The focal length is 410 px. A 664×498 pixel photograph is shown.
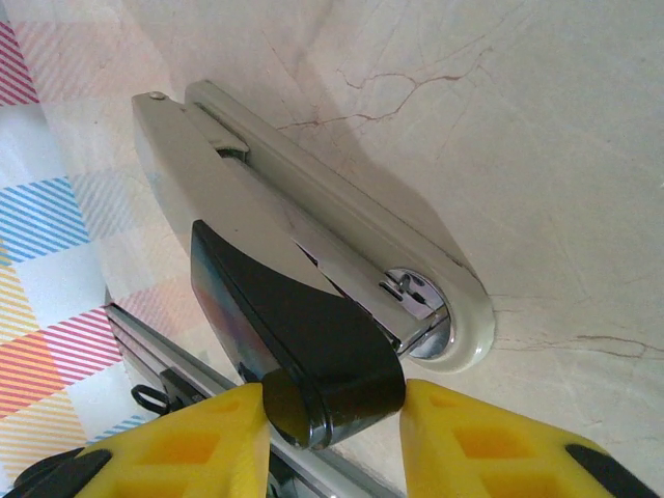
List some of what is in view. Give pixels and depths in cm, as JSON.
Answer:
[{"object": "chrome stapler", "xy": [233, 191], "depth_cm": 12.1}]

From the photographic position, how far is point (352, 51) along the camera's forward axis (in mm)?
113

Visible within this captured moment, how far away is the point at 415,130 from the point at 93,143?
311 millimetres

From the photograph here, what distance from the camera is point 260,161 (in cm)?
14.8

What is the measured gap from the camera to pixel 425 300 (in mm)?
112

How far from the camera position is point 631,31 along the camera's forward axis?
0.227 feet

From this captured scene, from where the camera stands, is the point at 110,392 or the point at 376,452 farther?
the point at 110,392

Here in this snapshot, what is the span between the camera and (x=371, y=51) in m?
0.108

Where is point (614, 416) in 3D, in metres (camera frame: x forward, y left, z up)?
(0.092, -0.066, -0.038)

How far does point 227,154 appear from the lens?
0.147 metres

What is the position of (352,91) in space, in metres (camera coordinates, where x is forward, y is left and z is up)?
(0.118, -0.007, 0.046)

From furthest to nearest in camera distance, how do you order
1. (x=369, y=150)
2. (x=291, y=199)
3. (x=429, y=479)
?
(x=291, y=199), (x=369, y=150), (x=429, y=479)

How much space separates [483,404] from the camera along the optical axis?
0.076 meters

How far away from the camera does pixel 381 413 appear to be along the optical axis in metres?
0.085

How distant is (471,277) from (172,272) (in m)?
0.232

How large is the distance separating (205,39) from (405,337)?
14.1cm

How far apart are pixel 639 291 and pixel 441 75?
0.207 feet

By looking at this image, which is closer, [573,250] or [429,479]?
[429,479]
